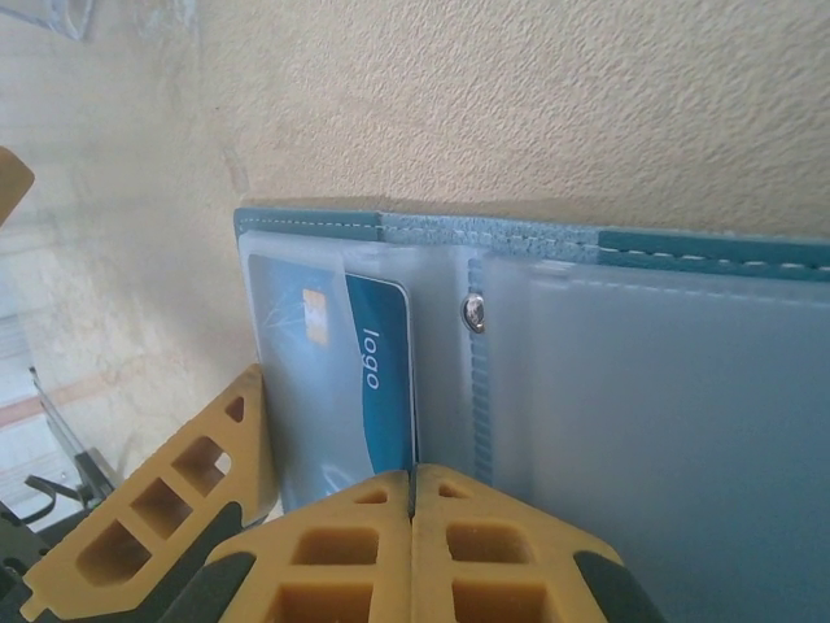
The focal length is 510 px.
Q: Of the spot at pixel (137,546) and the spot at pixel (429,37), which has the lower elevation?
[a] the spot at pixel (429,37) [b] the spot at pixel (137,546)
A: a
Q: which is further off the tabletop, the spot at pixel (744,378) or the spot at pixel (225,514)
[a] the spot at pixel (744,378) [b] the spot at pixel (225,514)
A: b
